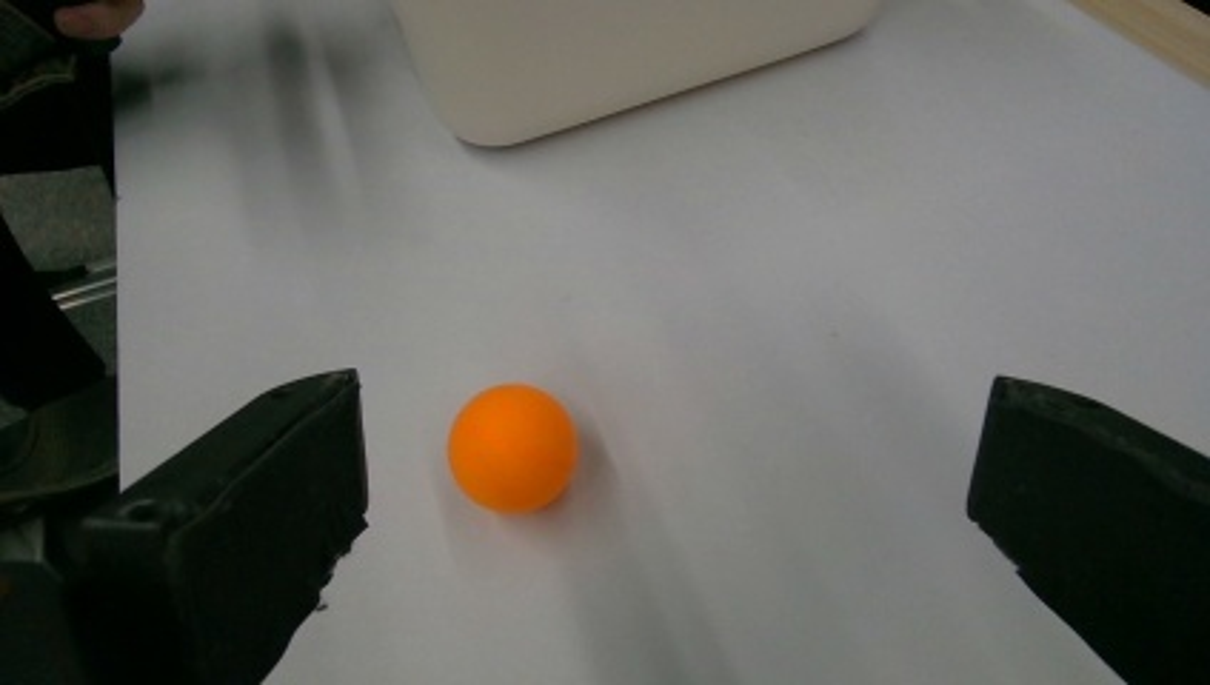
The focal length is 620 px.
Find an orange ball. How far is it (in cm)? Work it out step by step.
Pixel: (515, 429)
Edges: (449, 449), (575, 449)
Size in pixels = 575 - 449 = 126 px
Actual size ≈ 3.8 cm
Depth = focal length · actual size / size in pixels = 620 · 3.8 / 126 = 18.7 cm
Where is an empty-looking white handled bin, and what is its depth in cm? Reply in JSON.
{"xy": [532, 64], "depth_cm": 25.7}
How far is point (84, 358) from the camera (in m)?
0.458
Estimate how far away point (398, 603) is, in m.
0.191
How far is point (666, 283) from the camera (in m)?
0.250
